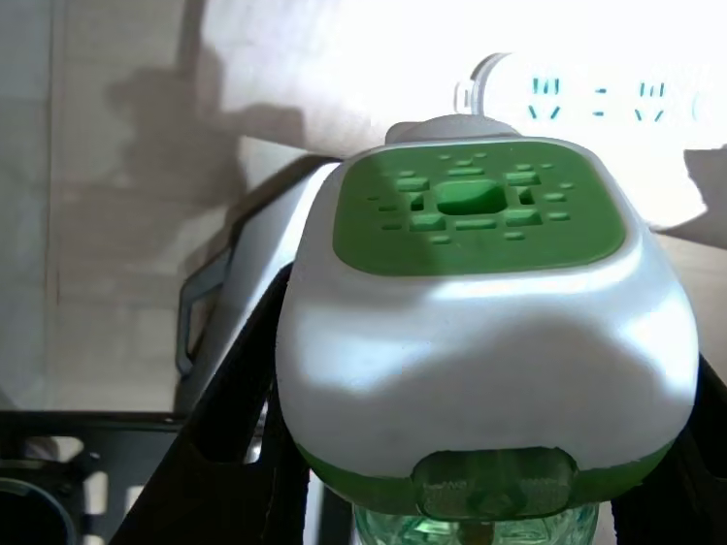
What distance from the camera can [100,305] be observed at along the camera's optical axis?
1179 millimetres

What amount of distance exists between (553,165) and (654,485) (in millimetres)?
50

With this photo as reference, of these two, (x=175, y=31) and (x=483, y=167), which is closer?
(x=483, y=167)

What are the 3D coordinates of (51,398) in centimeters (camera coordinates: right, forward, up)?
(-58.7, 122.5, -23.8)

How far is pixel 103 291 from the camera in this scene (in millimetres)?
1172

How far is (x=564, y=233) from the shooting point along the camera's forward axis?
0.08 meters

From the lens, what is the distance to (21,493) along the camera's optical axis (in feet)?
1.29

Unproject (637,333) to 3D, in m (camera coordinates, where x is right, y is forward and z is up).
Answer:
(0.033, 0.074, -0.007)

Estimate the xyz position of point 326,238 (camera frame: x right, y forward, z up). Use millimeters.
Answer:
(-5, 88, 5)

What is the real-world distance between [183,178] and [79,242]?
21.8 centimetres

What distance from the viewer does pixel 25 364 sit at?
3.928ft

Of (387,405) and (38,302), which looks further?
(38,302)

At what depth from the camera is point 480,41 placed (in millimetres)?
362

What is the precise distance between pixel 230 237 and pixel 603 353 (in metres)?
1.12

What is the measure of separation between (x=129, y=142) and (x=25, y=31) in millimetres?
205

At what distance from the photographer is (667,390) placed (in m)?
0.08

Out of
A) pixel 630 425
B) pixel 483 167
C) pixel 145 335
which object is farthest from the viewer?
pixel 145 335

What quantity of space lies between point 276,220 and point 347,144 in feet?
1.83

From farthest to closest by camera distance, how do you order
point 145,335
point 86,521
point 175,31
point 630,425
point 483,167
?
point 145,335
point 175,31
point 86,521
point 483,167
point 630,425

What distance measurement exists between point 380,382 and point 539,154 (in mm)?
47

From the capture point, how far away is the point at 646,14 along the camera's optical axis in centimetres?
37.2

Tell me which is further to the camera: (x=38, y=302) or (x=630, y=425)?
(x=38, y=302)

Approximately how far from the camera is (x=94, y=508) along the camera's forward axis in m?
0.43
